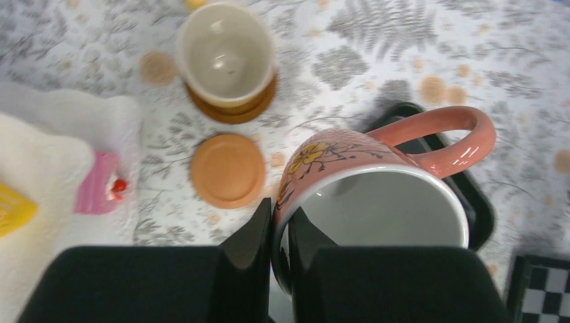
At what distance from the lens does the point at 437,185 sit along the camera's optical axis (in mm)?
108

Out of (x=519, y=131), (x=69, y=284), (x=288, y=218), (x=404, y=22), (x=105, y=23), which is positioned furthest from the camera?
(x=519, y=131)

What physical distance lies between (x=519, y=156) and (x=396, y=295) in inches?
21.08

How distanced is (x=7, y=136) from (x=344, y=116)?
324mm

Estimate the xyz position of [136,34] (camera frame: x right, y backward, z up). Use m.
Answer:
(-0.169, -0.323, 0.146)

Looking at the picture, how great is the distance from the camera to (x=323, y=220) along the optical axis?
17.4 centimetres

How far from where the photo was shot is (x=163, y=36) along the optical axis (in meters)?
0.328

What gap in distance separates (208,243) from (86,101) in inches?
8.09

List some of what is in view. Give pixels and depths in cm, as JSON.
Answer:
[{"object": "pinkish mug", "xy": [322, 158], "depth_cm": 12.1}]

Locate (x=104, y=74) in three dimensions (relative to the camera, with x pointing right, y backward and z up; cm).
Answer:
(-20.3, -31.9, 10.1)

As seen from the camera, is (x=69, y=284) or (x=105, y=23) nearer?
(x=69, y=284)

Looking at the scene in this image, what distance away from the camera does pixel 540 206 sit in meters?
0.452

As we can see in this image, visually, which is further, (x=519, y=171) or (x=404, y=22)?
(x=519, y=171)

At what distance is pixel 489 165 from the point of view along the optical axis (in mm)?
428

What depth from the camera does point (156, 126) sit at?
0.333 meters

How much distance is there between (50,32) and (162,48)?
4.46 inches

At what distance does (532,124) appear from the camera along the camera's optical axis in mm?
439

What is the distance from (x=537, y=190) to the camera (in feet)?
1.472
